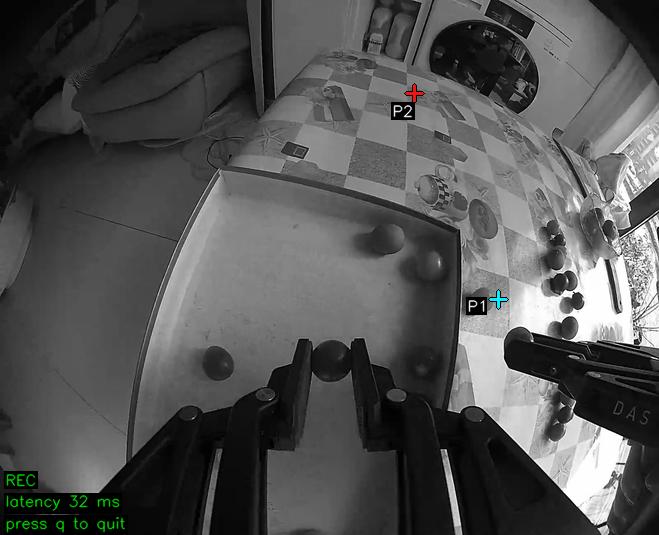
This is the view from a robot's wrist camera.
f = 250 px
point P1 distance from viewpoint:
21.3 cm
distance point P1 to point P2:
34.9 cm
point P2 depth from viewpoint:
32.2 cm
